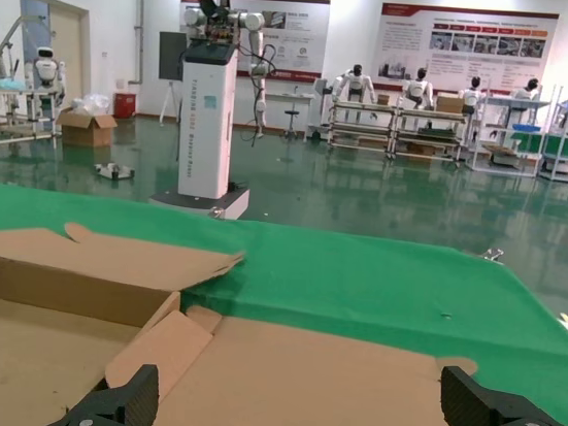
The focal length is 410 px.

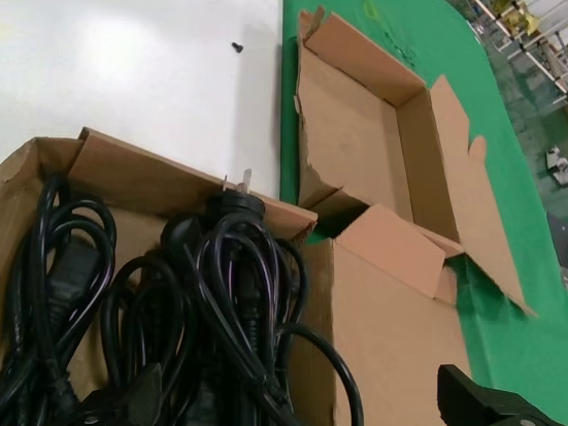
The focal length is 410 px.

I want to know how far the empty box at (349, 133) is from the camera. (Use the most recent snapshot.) Roughly 0.5 meters from the viewpoint.
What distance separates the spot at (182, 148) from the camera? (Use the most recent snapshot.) Estimated at 0.3 meters.
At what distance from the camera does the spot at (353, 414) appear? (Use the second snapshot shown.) It's 0.2 meters away.
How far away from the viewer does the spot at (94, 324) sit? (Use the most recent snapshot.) 0.2 meters.
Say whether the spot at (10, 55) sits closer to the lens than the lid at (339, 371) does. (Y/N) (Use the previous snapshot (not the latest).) N
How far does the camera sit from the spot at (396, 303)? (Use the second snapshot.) I'd say 0.4 meters.
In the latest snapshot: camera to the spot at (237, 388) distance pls The camera is 0.2 meters from the spot at (237, 388).
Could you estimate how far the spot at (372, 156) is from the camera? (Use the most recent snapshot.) Somewhere near 0.5 meters.
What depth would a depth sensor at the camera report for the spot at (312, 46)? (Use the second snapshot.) About 0.5 meters.
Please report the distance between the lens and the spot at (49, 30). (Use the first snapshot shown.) About 5.6 meters from the camera.
